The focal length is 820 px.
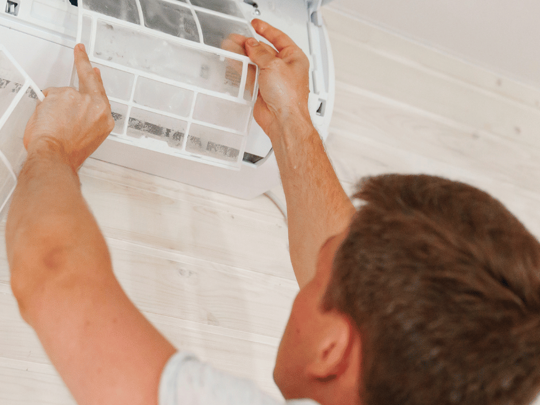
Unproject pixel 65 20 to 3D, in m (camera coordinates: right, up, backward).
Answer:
(-0.26, 0.23, -1.00)

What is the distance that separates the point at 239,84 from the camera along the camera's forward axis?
1.14m

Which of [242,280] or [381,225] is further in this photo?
[242,280]

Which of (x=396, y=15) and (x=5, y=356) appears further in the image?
(x=396, y=15)

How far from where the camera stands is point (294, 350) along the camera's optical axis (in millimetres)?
781

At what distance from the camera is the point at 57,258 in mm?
698

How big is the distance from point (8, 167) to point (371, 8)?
3.34ft

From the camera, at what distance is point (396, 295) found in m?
0.68

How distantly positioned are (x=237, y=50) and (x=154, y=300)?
400mm

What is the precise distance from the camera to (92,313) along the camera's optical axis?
0.67 meters

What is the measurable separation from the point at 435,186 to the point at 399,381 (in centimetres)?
17

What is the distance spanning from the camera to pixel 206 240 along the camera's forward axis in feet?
4.41

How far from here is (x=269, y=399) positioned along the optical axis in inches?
25.5

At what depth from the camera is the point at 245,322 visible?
4.42ft

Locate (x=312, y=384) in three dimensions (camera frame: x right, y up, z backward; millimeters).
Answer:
(36, -165, -765)

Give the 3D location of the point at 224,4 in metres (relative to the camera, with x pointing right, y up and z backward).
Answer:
(-0.07, 0.30, -1.23)

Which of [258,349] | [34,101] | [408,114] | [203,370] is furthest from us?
[408,114]

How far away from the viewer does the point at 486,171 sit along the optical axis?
6.00 feet

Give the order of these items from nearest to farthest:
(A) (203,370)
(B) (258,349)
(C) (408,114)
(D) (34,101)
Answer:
1. (A) (203,370)
2. (D) (34,101)
3. (B) (258,349)
4. (C) (408,114)

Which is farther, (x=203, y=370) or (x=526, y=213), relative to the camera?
(x=526, y=213)

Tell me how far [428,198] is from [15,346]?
648 mm

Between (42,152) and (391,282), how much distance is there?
1.33 ft

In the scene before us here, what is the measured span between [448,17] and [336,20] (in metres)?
0.24
